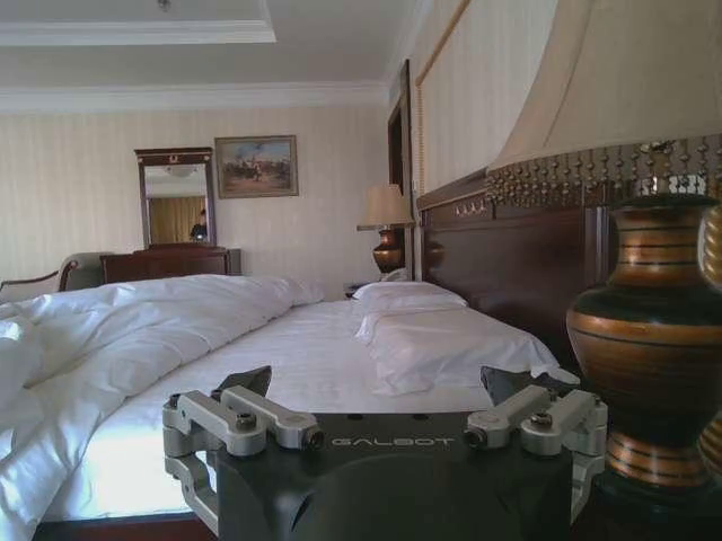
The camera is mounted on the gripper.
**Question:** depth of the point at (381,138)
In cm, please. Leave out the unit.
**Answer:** 449

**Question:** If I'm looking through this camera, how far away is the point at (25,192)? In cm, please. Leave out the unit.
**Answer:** 433

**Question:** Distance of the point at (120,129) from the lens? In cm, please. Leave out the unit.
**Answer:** 433

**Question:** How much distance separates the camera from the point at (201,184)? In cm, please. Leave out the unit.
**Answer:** 438

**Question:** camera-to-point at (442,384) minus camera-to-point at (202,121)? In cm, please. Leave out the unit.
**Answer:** -331

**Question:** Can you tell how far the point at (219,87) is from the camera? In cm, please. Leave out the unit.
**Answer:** 436

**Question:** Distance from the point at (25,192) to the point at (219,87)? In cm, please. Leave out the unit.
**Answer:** 218

